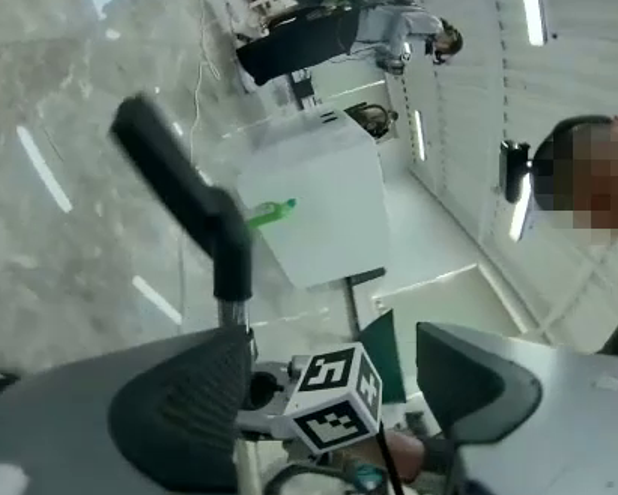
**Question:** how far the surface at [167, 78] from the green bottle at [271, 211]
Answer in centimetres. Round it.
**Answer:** Around 54 cm.

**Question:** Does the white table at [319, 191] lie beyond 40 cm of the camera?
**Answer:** Yep.

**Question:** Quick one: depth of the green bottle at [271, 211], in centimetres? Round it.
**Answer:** Estimated at 73 cm.

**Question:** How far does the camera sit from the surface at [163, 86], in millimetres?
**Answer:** I'd estimate 516 mm.

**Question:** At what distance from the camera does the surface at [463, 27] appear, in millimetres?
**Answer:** Close to 1819 mm.

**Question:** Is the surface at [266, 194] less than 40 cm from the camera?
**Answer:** Nope.

